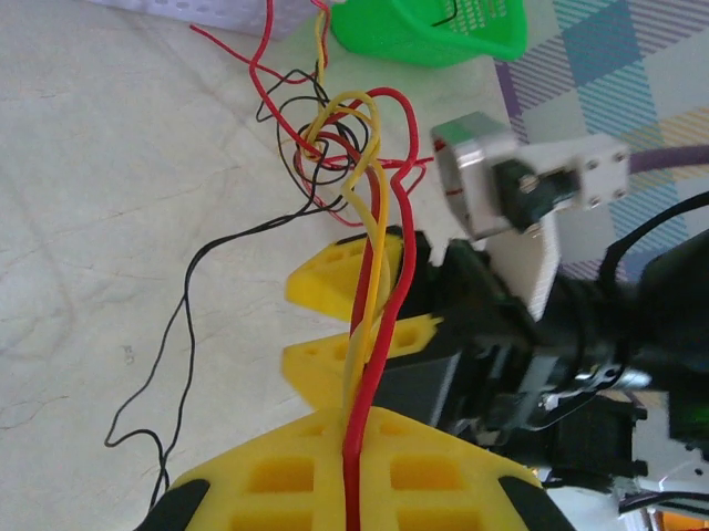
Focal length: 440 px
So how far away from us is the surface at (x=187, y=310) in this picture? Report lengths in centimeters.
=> 29.8
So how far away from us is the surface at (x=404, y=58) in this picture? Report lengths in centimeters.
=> 46.5
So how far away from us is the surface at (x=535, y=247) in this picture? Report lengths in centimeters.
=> 16.4
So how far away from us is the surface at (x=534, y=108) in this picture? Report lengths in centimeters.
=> 70.0
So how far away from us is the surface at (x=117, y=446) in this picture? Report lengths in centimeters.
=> 25.8
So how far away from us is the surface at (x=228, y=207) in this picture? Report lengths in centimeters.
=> 33.0
